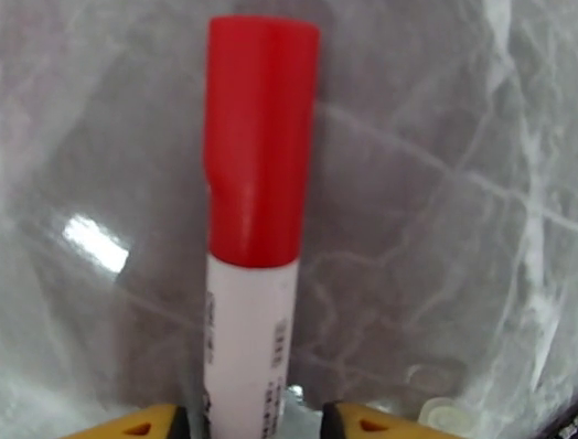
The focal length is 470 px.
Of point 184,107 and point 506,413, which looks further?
point 506,413

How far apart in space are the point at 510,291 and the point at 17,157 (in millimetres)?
108

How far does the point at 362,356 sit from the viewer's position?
95mm

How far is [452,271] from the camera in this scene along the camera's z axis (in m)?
0.091

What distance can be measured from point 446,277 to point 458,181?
2.0cm

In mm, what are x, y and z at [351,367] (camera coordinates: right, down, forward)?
(14, 32, 95)

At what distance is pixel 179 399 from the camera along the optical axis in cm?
9.5

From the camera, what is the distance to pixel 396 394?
99 mm

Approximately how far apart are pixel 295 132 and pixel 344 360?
52mm

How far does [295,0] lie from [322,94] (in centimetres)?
1.8

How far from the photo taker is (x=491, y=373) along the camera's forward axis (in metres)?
0.100

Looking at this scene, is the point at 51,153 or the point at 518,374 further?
the point at 518,374

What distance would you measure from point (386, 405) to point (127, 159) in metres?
0.078

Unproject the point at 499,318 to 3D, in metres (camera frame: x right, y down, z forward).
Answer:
(0.048, 0.023, 0.096)

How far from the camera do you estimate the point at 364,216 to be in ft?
0.283

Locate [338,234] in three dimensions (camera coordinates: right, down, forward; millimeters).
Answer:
(9, 3, 87)

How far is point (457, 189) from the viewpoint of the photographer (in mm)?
86

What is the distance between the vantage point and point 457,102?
81 mm

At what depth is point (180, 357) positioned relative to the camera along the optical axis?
92 millimetres

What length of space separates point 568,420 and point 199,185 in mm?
124

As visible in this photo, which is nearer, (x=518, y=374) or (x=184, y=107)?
(x=184, y=107)
